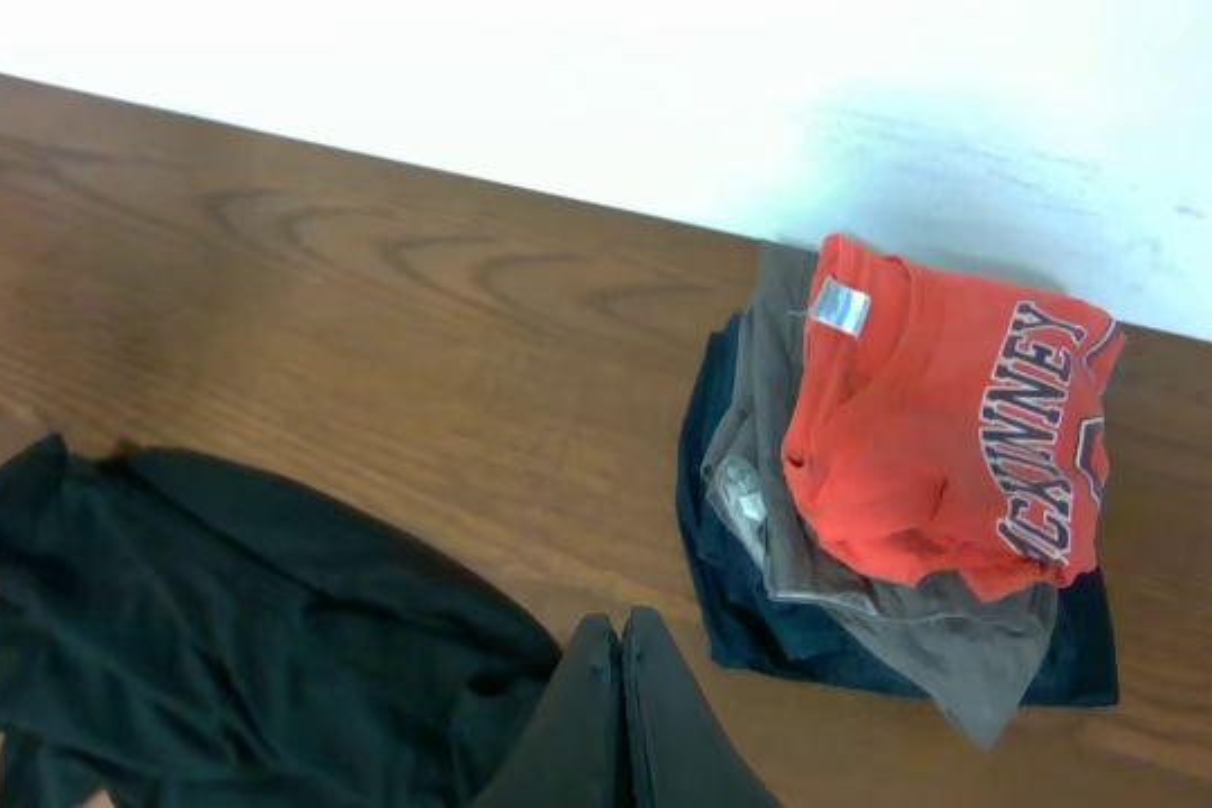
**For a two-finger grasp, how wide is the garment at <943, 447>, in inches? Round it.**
7 in

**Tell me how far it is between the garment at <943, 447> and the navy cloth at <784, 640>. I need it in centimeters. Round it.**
16 cm

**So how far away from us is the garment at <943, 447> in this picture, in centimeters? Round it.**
42 cm

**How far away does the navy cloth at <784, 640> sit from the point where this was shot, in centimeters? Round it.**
48 cm

